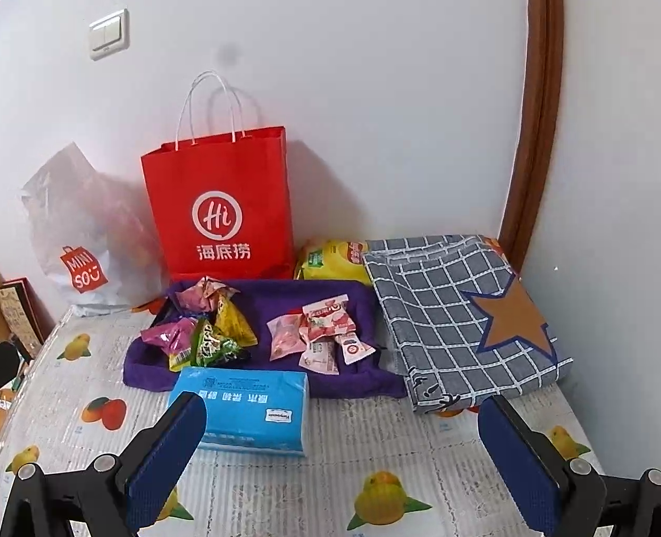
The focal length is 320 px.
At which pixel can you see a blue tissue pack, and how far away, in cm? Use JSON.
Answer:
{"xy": [245, 413], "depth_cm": 29.1}

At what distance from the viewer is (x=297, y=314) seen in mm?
463

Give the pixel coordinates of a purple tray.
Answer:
[284, 308]

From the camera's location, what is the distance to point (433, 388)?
0.340 m

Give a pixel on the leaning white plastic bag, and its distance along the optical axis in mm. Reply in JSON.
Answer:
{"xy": [80, 241], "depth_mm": 412}

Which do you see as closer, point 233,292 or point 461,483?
point 461,483

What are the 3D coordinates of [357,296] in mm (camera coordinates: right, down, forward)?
(41, 44, 499)

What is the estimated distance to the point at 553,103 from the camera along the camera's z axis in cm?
44.0

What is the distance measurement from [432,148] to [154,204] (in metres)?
0.495

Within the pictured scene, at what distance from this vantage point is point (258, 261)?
522 millimetres

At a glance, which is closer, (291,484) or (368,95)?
(291,484)

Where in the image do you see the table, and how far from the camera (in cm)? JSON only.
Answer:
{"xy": [315, 476], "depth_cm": 28.5}

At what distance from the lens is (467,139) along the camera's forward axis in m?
0.545

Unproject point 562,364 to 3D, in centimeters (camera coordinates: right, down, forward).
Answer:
(33.1, 12.9, 35.8)

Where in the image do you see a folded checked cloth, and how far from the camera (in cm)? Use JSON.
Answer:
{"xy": [462, 314], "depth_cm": 47.0}

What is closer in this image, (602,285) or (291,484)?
(291,484)

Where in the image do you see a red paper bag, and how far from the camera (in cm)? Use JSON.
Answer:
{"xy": [221, 209], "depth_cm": 47.4}

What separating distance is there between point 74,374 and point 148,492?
1.652ft

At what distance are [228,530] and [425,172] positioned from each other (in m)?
0.629

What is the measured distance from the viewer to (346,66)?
0.467 m

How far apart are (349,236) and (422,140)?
0.239m

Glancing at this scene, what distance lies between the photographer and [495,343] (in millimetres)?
415

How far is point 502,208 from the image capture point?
24.57 inches
